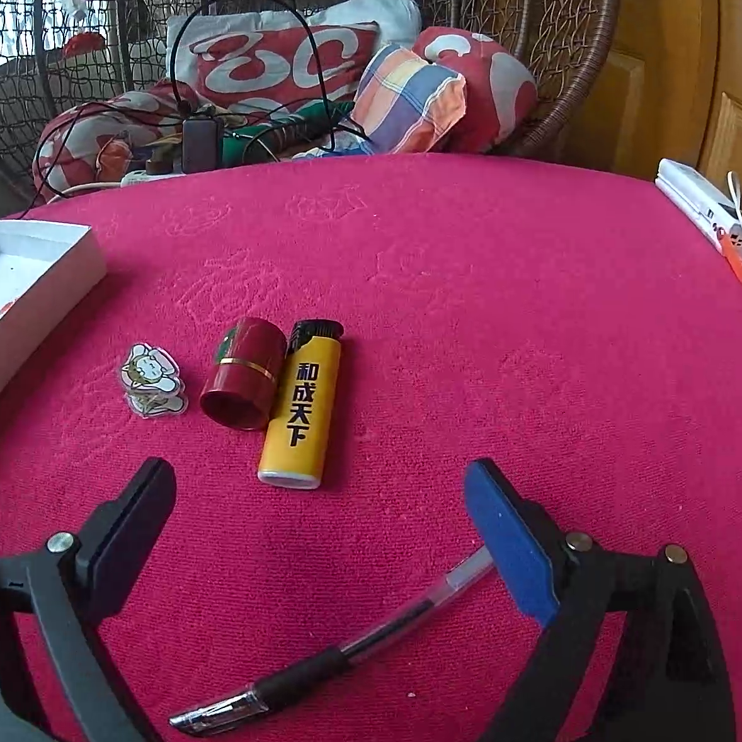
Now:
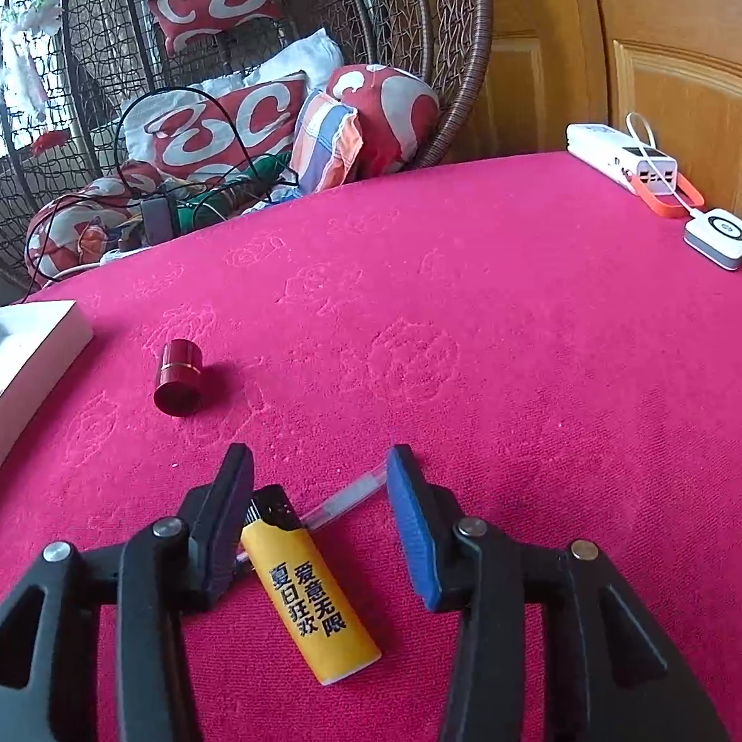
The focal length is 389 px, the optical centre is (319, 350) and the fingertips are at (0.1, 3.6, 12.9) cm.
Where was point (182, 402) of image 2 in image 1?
[244, 411]
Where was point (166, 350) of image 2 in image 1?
[227, 331]
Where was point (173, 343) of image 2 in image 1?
[241, 327]
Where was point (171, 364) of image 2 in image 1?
[235, 360]
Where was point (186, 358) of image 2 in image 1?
[259, 355]
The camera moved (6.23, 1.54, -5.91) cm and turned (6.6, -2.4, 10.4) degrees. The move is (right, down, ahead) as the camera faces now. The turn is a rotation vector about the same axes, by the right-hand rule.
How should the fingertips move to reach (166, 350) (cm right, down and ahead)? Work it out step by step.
Match in image 1: (227, 331)
Lens distortion: too large to triangulate
Depth ≈ 22.4 cm
Right of the camera ≈ -9.3 cm
Down from the camera ≈ 0.0 cm
Offset = (right, down, depth) − fingertips = (-9.3, 0.0, 22.4) − (0.1, 3.6, 12.9) = (-9.4, -3.6, 9.5) cm
Would closing now pinch that exact spot? no
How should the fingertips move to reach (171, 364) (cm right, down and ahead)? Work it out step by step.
Match in image 1: (235, 360)
Lens distortion: too large to triangulate
Depth ≈ 21.4 cm
Right of the camera ≈ -8.6 cm
Down from the camera ≈ 0.8 cm
Offset = (right, down, depth) − fingertips = (-8.6, 0.8, 21.4) − (0.1, 3.6, 12.9) = (-8.7, -2.8, 8.5) cm
Would closing now pinch that exact spot? no
